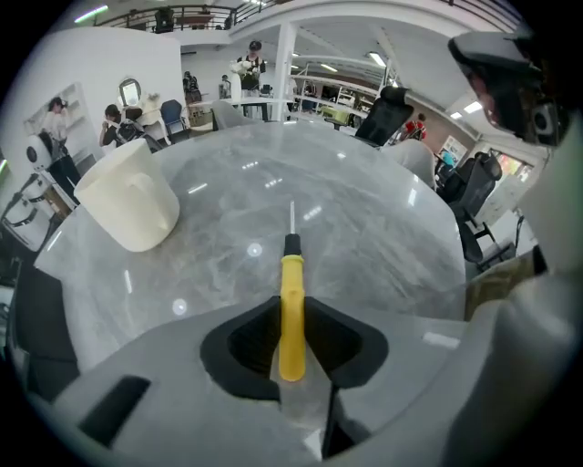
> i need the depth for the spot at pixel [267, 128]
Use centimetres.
36.7 centimetres
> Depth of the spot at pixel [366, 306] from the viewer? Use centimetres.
11.4 centimetres
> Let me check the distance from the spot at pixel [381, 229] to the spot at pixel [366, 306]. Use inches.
4.4 inches
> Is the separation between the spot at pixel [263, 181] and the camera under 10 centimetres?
no
